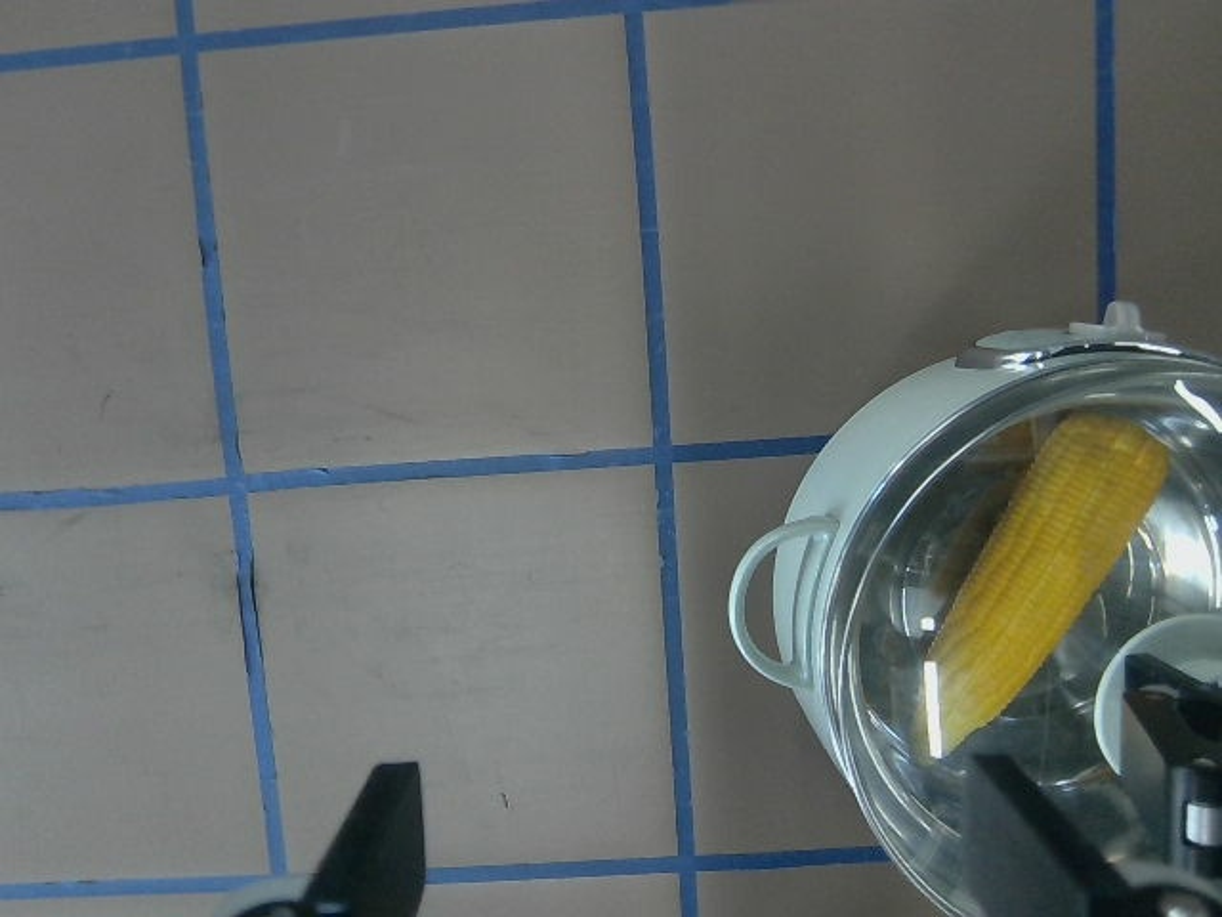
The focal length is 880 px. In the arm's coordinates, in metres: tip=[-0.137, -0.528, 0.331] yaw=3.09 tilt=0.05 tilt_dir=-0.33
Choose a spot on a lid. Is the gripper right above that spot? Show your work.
Lid: at (936, 686)
Where the gripper would land: (665, 510)
Error right in the picture ≈ 0.126 m
Error up in the picture ≈ -0.073 m
Picture right, in the arm's axes = (cos(yaw), sin(yaw)) = (cos(3.09), sin(3.09)) = (-0.999, 0.052)
Picture up, in the arm's axes = (-sin(yaw), cos(yaw)) = (-0.052, -0.999)
Move = error right × picture right + error up × picture up = 0.126 × (-0.999, 0.052) + (-0.073) × (-0.052, -0.999) = (-0.122, 0.079) m
Goal = tip + move = (-0.137, -0.528) + (-0.122, 0.079) = (-0.259, -0.449) m
Length of the move = √((-0.122)² + 0.079²) = 0.145 m
Lined up (within 0.02 m)? 0.145 ≥ 0.02, so no
